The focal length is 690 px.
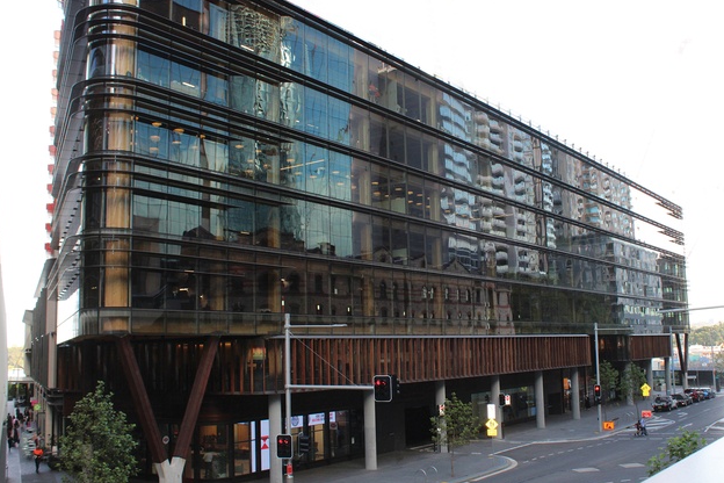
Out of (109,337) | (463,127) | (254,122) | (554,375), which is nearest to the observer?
(109,337)

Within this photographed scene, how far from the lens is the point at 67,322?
138 ft

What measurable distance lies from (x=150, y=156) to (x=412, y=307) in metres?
22.8

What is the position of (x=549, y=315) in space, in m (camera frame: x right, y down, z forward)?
(18.41, 7.24, 67.44)

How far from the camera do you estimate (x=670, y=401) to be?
7946 cm

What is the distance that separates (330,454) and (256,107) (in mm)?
22896

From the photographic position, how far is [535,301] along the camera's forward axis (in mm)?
65574

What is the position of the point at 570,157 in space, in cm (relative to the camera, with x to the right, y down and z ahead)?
(2357, -952, 7766)

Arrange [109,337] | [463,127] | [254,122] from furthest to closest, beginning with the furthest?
1. [463,127]
2. [254,122]
3. [109,337]

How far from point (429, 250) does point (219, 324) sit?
2094cm

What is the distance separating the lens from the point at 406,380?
4750cm

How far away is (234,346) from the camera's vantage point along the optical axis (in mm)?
39092

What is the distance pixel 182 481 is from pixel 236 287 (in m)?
11.8

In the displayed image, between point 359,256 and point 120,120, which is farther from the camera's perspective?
point 359,256

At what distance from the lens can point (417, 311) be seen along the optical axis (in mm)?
50428

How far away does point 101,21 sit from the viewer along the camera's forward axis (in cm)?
3397

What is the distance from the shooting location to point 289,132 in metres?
42.2

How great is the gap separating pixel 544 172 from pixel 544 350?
18.6 metres

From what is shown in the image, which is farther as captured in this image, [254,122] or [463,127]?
[463,127]

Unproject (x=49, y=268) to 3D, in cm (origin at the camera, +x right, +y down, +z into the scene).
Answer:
(-3191, 278, 7024)

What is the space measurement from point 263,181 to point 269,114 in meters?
4.30

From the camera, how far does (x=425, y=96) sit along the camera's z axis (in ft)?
180

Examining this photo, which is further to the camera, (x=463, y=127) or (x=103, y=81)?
(x=463, y=127)
